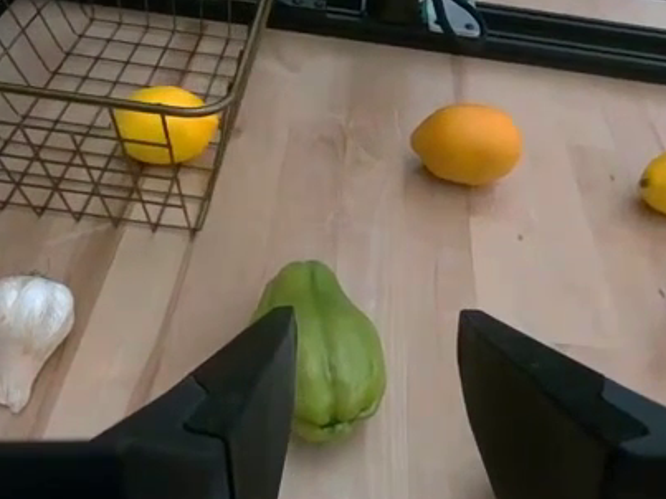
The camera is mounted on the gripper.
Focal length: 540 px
From where the camera is, is the green pepper at pixel [324, 349] the more distant one compared to point [498, 327]?
[A] Yes
[B] No
[A] Yes
Tell me the distance between point [498, 327] and the green pepper at pixel [324, 349].
[A] 0.166 meters
[B] 0.077 meters
[C] 0.113 meters
[A] 0.166 meters
Of point [377, 293] and point [575, 494], which sits deeper in the scene?
[A] point [575, 494]
[B] point [377, 293]
[B] point [377, 293]
depth of point [471, 256]
[A] 0.372 meters
[B] 0.611 meters
[A] 0.372 meters
what depth is point [455, 370] at
[A] 0.318 meters
[B] 0.182 meters
[C] 0.969 meters
[D] 0.555 meters
[A] 0.318 meters
depth from camera for point [245, 280]
[A] 0.341 meters
[B] 1.406 meters
[C] 0.692 meters
[A] 0.341 meters
How far off is point [197, 265] from whoever took this picture?
[A] 0.344 meters
[B] 0.211 meters
[C] 0.079 meters
[D] 0.129 meters
[A] 0.344 meters
